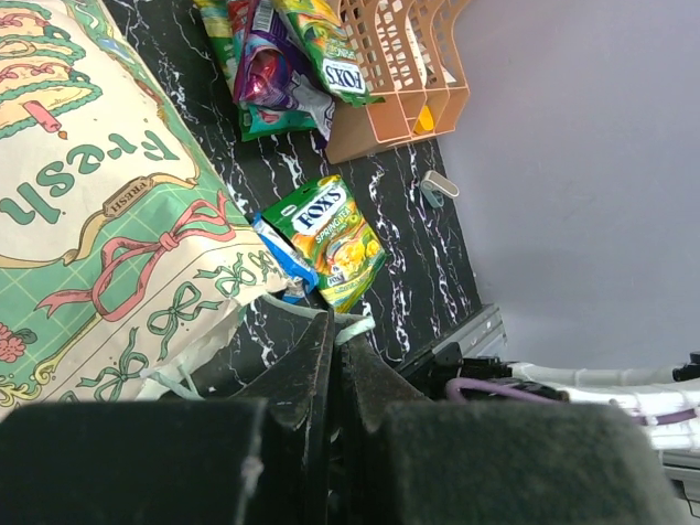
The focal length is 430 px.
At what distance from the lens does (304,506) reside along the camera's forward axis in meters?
0.065

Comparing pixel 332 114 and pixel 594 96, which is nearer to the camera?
pixel 332 114

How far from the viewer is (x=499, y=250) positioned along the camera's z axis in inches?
34.26

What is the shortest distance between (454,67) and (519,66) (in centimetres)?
11.4

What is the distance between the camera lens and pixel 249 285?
0.648 ft

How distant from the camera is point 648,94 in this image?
664mm

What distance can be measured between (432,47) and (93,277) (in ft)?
2.257

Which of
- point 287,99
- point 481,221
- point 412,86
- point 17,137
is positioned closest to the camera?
point 17,137

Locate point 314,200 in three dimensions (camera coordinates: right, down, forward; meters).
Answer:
(-0.044, -0.078, 0.543)

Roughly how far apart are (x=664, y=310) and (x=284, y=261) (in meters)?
0.647

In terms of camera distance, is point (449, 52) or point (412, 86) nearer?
point (412, 86)

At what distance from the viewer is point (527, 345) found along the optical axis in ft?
2.914

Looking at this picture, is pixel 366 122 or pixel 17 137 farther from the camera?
pixel 366 122

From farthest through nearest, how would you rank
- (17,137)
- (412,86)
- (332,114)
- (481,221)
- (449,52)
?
1. (481,221)
2. (449,52)
3. (412,86)
4. (332,114)
5. (17,137)

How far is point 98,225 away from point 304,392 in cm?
15.5

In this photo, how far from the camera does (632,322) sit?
0.755 meters

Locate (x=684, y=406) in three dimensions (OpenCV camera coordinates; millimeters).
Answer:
(282, 121, 365)

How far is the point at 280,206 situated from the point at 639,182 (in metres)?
0.579

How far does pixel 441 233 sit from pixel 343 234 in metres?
0.301

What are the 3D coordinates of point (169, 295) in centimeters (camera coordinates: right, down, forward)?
(-8.1, 1.5, 19.1)

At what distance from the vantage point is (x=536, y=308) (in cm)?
85.6

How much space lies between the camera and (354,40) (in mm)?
609

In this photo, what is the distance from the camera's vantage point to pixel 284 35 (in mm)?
451
